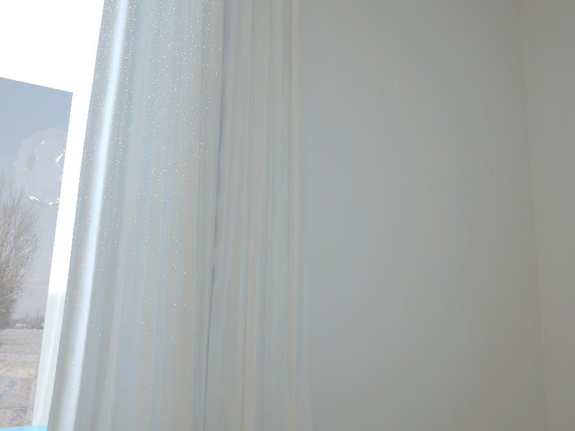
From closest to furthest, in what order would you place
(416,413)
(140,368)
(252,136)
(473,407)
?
1. (140,368)
2. (252,136)
3. (416,413)
4. (473,407)

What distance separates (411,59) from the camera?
2.46 meters

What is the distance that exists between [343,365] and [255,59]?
1.11 meters

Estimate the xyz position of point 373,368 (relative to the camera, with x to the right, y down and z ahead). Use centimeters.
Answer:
(31, 56, 214)

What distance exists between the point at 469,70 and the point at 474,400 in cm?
147

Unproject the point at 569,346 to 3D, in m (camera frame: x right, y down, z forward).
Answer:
(1.26, 0.58, 2.58)

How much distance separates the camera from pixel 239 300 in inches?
70.1

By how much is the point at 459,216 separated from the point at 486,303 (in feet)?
1.31

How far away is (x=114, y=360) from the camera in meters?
1.55

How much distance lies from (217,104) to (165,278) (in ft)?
1.85

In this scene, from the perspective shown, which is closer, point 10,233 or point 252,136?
point 10,233

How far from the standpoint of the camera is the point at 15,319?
161cm

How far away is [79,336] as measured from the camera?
5.06 feet

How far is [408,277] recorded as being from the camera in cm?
229

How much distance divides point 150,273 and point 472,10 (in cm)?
206

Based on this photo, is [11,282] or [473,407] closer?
[11,282]

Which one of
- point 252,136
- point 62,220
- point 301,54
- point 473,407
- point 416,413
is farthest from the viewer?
point 473,407

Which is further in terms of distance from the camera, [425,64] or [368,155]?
[425,64]

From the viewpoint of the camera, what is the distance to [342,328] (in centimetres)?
209

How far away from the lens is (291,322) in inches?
74.2

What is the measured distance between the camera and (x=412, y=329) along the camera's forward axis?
2.27 m

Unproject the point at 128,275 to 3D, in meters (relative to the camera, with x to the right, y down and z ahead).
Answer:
(-0.43, 0.16, 1.59)

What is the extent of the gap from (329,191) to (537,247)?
4.09ft
